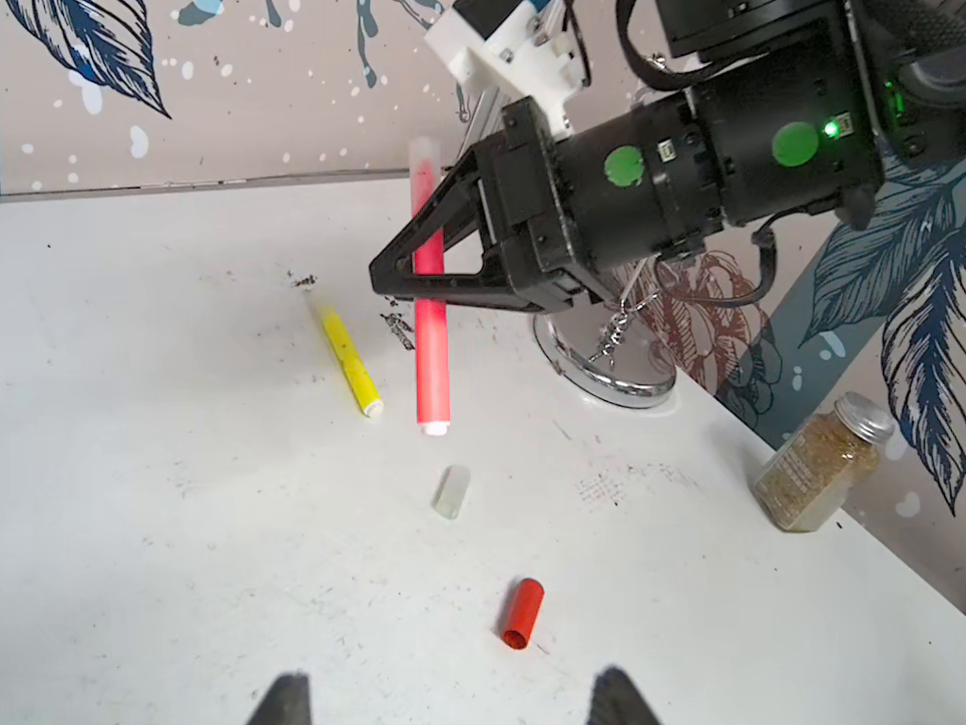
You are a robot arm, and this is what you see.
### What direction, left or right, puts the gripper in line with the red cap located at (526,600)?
Pretty sure it's right.

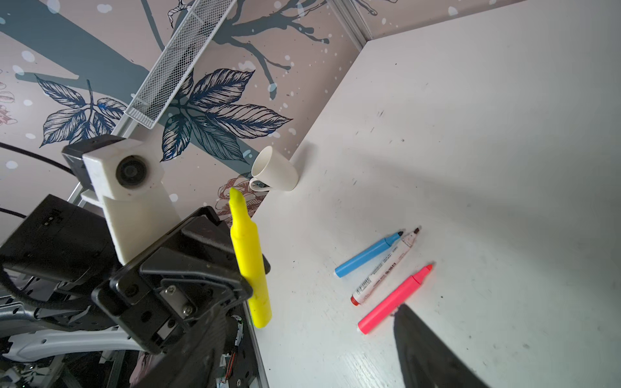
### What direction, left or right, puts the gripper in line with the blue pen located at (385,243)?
Pretty sure it's right.

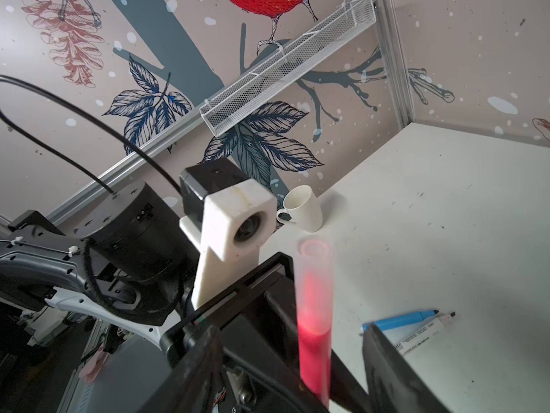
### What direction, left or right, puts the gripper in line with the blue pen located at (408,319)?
Pretty sure it's right.

